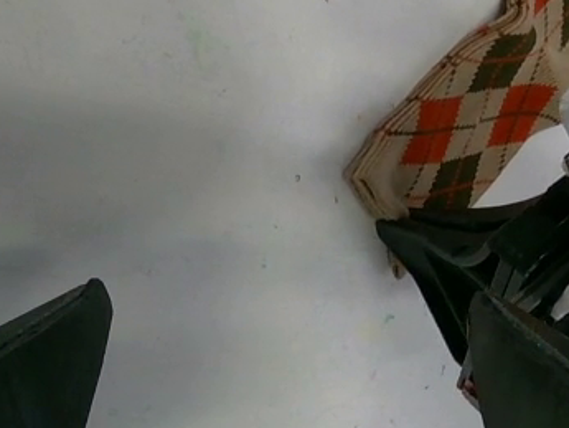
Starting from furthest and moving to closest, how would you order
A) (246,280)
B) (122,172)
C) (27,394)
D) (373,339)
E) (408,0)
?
(373,339)
(408,0)
(246,280)
(122,172)
(27,394)

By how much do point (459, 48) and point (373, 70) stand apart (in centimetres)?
5.9

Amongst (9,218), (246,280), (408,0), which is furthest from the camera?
(408,0)

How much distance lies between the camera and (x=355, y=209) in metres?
0.30

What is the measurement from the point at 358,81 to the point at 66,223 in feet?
0.46

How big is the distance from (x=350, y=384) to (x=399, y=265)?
2.56 inches

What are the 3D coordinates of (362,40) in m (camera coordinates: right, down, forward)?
(0.034, -0.076, 0.283)

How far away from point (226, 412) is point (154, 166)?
0.11 metres

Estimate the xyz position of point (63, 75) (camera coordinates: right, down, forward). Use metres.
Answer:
(-0.069, -0.044, 0.206)

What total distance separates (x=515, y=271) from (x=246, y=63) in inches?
4.94

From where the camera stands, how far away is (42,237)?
0.695 ft

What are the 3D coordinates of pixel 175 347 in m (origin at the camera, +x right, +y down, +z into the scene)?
(-0.042, 0.052, 0.253)

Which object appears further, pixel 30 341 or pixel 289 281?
pixel 289 281

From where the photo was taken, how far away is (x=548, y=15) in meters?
0.35

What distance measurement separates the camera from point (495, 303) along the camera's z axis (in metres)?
0.13

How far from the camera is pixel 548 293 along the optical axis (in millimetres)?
190

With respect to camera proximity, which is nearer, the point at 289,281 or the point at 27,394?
the point at 27,394

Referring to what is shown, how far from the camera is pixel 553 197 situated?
205 mm

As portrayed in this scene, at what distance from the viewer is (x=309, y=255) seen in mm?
288

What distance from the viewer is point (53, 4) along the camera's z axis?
200 millimetres

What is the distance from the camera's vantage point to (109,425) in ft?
0.79

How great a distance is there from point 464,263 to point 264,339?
0.322 ft

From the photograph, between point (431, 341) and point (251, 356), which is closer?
point (251, 356)
